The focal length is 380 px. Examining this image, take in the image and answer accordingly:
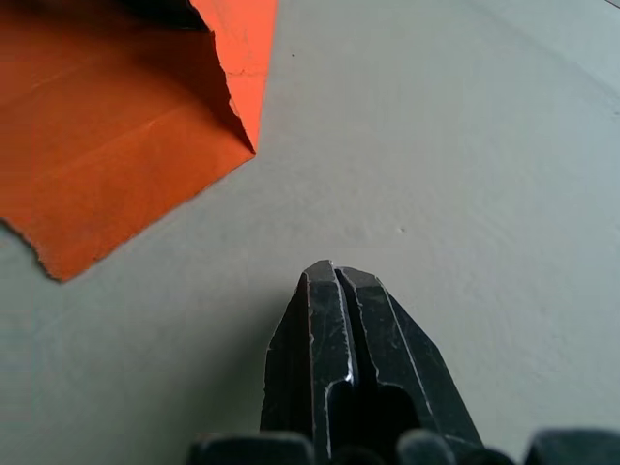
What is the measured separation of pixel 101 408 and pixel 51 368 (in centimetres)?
1.7

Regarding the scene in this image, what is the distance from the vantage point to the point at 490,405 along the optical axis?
105mm

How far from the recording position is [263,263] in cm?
11.6

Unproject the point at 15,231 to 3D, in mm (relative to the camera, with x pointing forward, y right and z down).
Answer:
(109, -86, 0)

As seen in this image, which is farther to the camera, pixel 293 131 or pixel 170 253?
pixel 293 131

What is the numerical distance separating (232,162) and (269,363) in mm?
80

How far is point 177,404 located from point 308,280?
51 mm

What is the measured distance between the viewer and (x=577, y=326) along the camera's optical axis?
0.119 m

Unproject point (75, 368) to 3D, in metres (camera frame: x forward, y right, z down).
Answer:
(0.096, -0.061, 0.036)

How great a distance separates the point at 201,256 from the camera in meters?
0.114

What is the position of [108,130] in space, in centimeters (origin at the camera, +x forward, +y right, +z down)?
(12.5, -6.7, -3.3)

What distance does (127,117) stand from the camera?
0.128 metres

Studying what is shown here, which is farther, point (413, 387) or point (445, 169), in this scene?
point (445, 169)

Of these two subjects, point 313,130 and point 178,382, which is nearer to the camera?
point 178,382

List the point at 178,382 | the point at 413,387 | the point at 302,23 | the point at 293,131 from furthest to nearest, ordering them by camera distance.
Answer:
the point at 302,23, the point at 293,131, the point at 178,382, the point at 413,387

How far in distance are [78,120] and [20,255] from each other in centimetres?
4.8

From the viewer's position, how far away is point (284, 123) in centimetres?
14.1

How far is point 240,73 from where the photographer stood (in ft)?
0.465

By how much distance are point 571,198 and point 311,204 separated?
0.100 metres

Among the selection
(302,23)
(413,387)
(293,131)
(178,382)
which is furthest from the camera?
(302,23)

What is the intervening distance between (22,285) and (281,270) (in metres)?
0.072

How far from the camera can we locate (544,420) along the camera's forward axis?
0.346ft

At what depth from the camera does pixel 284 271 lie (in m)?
0.116
